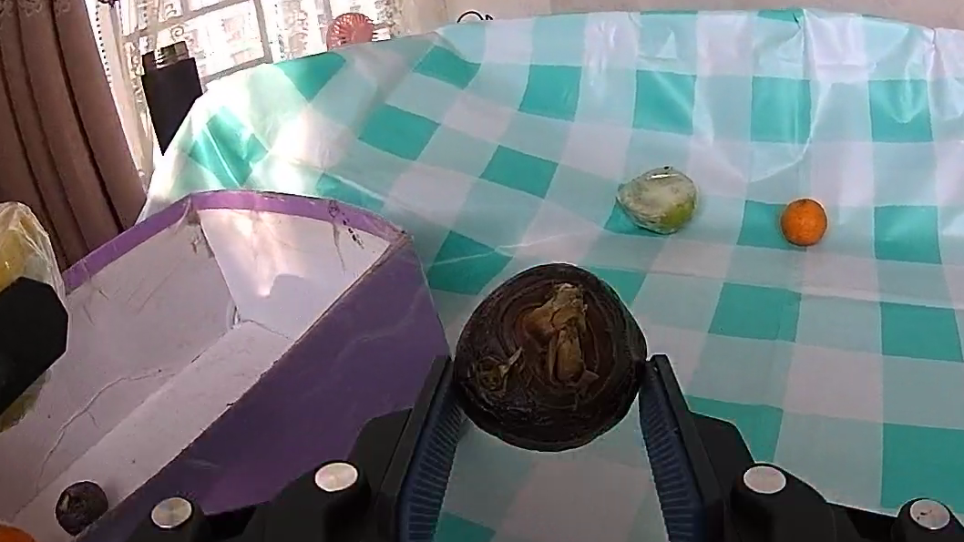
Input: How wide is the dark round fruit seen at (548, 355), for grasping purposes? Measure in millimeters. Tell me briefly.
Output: 40 mm or so.
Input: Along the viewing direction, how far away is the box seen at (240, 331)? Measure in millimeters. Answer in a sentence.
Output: It's roughly 401 mm from the lens.
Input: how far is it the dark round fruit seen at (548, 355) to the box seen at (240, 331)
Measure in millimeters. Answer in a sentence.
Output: My estimate is 388 mm.
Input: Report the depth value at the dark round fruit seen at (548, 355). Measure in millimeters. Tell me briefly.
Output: Close to 109 mm.
